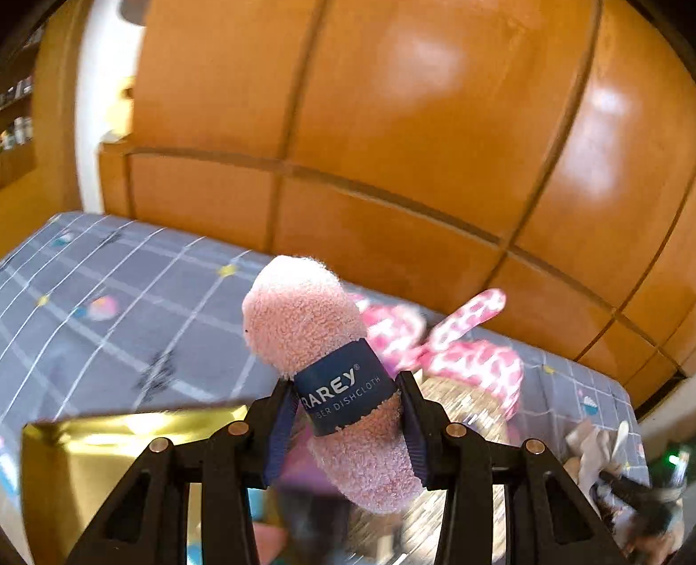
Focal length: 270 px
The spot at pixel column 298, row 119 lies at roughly 0.350 metres from the camera.
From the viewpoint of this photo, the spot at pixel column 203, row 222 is 0.478 metres away.
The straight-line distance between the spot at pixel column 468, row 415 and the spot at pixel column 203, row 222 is 0.532 metres.
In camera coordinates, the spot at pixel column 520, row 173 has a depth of 0.331 metres.
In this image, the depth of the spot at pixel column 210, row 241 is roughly 0.464 metres.
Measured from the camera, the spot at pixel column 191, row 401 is 0.243 metres away.
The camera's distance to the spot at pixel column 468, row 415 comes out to 0.200 metres.
